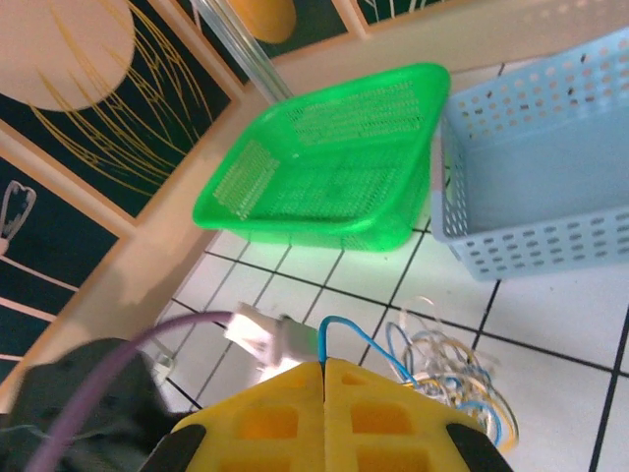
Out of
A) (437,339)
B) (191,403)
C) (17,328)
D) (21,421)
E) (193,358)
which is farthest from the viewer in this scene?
(17,328)

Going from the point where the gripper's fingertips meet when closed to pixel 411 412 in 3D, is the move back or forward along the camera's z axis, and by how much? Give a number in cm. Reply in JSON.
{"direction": "back", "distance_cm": 2.6}

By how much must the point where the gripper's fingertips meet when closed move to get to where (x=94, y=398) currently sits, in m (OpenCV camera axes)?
(-0.109, 0.043, 0.095)

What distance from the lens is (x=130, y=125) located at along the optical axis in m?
0.67

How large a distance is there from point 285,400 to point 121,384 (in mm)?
161

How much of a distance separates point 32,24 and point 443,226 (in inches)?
25.43

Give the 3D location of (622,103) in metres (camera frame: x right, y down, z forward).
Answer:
(0.313, -0.138, 0.390)

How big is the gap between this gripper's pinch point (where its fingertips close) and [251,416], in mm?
26

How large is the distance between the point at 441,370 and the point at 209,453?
32.2 centimetres

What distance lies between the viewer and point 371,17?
599mm

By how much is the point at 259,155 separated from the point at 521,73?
0.42 meters

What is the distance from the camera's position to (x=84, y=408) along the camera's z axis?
18.2cm

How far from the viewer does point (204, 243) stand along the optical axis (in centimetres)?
75.5

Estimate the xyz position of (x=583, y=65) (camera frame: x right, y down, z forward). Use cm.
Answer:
(26.3, -17.1, 37.5)

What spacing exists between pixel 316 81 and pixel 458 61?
0.29 m

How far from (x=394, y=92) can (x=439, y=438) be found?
526mm

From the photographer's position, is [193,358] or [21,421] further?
[193,358]

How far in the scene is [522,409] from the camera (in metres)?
0.30

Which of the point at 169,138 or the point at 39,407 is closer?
the point at 39,407

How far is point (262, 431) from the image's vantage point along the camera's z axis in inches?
2.86

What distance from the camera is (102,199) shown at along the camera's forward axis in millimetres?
654

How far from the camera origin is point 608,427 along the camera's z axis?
263 millimetres

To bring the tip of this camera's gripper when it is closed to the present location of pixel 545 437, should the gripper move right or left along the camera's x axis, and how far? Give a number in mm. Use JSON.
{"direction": "right", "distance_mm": 166}

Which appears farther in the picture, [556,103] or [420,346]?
[556,103]

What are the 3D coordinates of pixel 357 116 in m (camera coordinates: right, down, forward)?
(0.065, -0.187, 0.588)

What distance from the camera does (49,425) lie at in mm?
181

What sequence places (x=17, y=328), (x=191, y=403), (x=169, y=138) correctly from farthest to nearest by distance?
1. (x=169, y=138)
2. (x=17, y=328)
3. (x=191, y=403)
